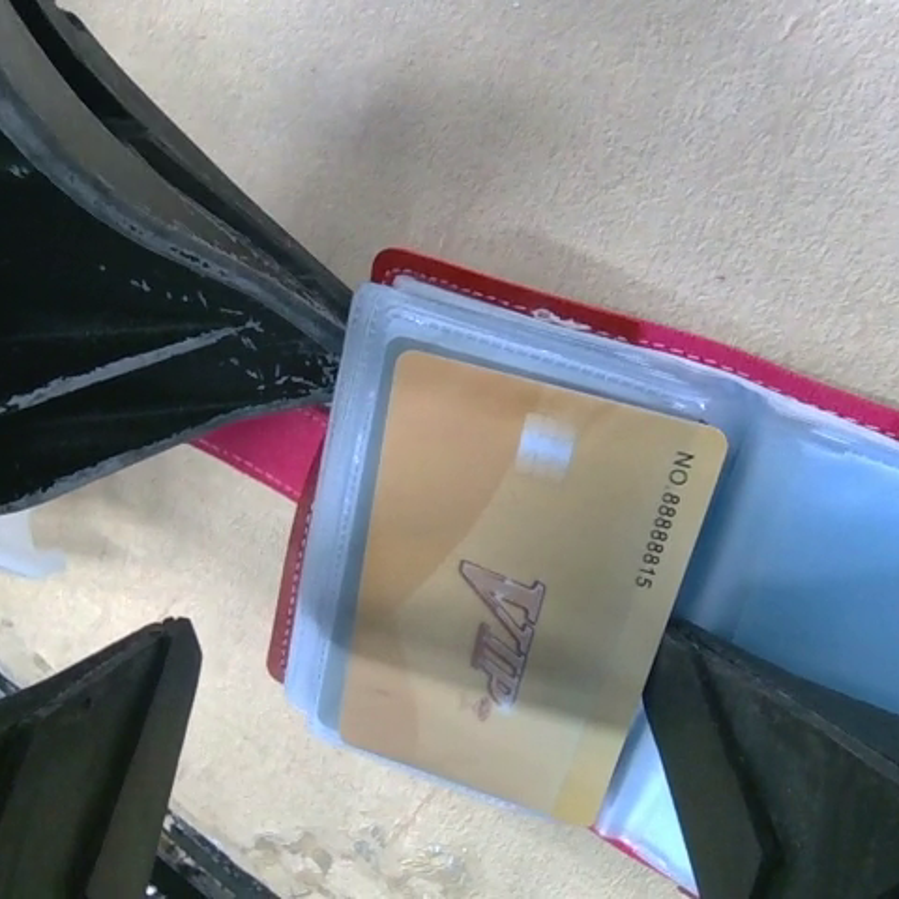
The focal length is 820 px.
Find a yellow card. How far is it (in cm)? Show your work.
Position in the image: (545, 482)
Edges: (366, 551), (661, 629)
Size in the image = sqrt((661 - 366)^2 + (629 - 551)^2) = 305 px
Real size ≈ 5.3 cm
Distance = focal length * real size / size in the image = 820 * 5.3 / 305 = 14.2 cm
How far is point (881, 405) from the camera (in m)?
0.128
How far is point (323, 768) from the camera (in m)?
0.215
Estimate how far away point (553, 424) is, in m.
0.130
